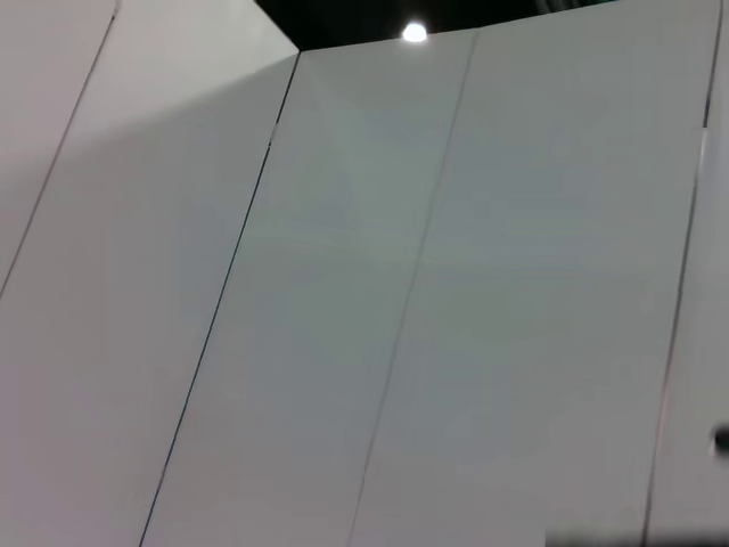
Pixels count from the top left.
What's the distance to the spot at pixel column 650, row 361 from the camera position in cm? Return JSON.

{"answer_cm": 84.8}

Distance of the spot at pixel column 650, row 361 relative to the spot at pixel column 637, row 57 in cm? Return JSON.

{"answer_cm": 45.6}

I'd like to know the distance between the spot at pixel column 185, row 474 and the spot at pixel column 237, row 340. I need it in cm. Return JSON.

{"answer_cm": 24.1}

